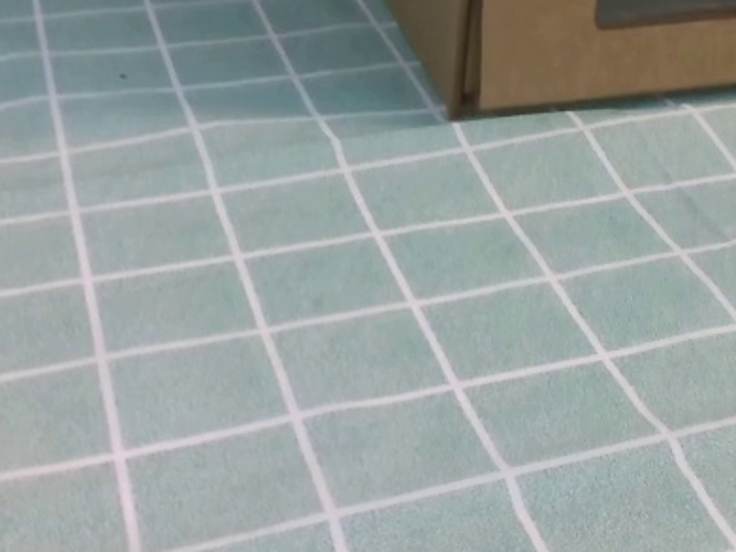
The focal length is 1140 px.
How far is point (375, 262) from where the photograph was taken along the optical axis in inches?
14.41

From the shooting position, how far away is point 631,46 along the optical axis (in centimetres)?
43.0

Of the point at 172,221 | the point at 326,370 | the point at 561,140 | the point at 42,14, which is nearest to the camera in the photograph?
the point at 326,370

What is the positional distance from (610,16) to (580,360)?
154 mm

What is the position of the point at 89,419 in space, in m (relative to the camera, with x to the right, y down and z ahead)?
(-0.074, 0.038, 0.310)

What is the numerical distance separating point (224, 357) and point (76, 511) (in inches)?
2.53

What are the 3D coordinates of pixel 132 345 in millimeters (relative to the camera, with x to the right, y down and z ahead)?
(-68, 20, 333)

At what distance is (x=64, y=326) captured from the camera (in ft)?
1.112

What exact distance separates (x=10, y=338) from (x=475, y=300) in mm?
137

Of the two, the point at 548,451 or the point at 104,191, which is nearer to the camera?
the point at 548,451

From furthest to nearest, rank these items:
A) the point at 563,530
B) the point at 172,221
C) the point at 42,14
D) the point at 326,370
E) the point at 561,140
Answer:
the point at 42,14 > the point at 561,140 > the point at 172,221 > the point at 326,370 > the point at 563,530

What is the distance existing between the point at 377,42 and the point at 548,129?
9.4cm

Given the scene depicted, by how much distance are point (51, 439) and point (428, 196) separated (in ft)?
0.509

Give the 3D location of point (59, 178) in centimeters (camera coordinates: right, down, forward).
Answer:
(-10.6, -3.4, 40.1)

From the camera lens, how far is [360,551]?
0.275 m

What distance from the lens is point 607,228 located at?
383 mm

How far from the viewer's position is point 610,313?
34.8cm

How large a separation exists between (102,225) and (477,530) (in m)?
0.170

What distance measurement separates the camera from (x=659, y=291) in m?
0.357

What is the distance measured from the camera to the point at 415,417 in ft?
1.021

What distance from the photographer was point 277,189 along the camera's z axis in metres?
0.398

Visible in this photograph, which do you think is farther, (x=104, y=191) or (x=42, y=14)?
(x=42, y=14)

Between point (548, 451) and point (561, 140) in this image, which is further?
point (561, 140)
